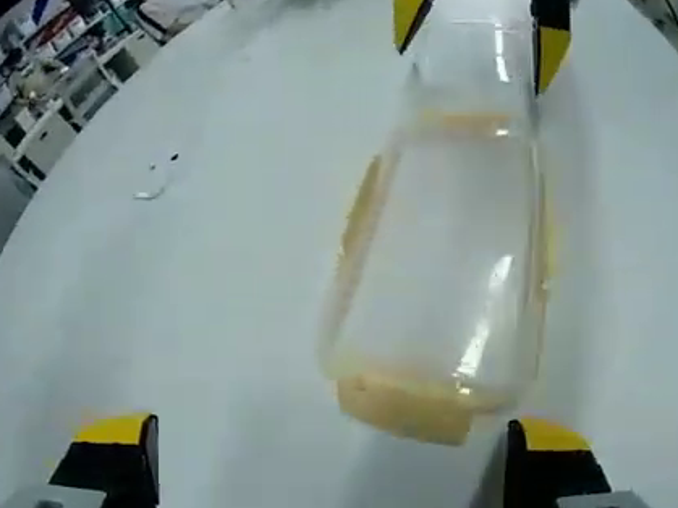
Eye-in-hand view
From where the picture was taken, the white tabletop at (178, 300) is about 225 mm away.
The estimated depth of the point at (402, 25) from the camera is 179 mm.
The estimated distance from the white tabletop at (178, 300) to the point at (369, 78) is 258 mm.
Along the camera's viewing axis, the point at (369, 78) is 298 mm out.
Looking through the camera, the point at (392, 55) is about 312 mm away.
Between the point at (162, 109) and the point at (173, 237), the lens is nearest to the point at (173, 237).
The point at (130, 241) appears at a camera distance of 286 mm.
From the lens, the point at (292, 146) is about 273 mm away.
